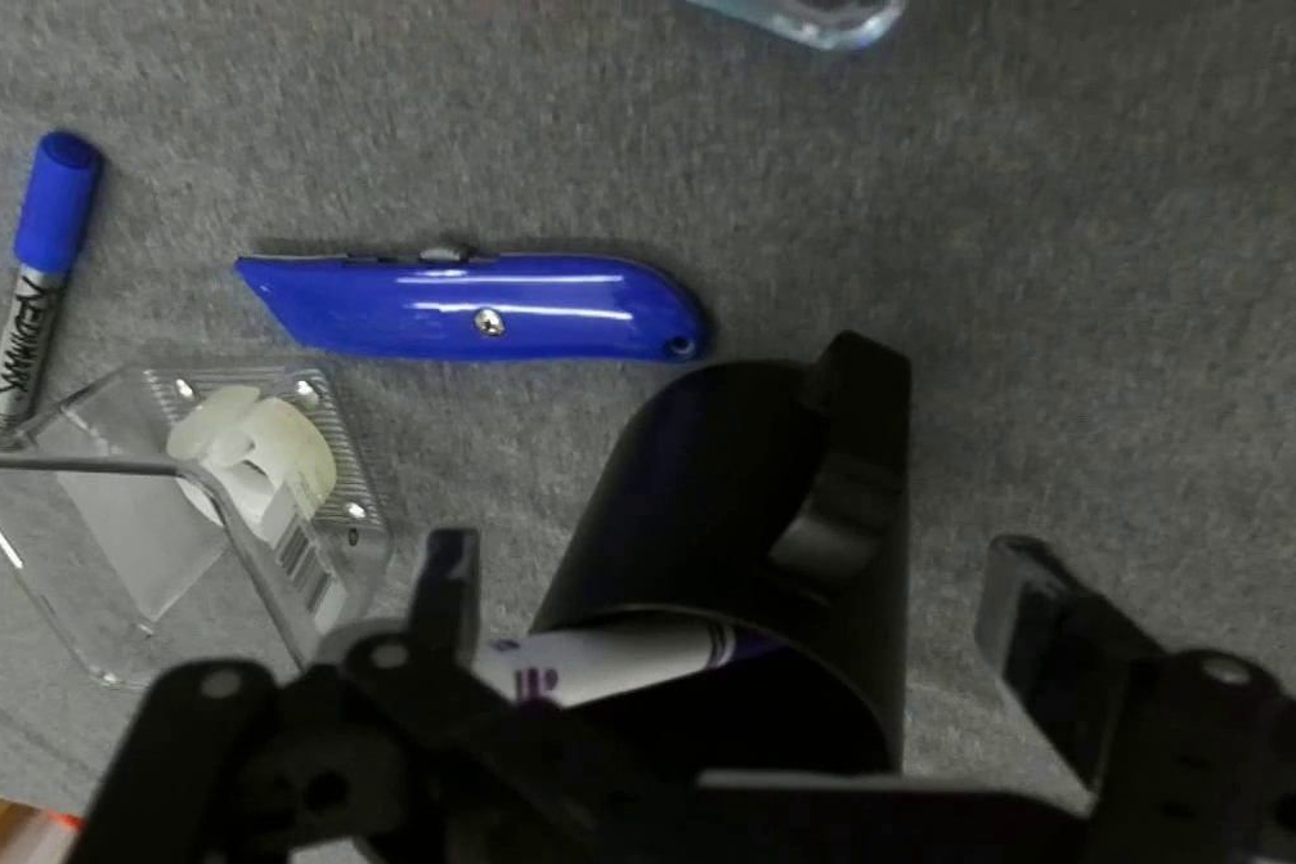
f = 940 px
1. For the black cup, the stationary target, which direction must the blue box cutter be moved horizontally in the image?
right
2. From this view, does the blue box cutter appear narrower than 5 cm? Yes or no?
yes
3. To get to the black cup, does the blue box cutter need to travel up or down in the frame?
down
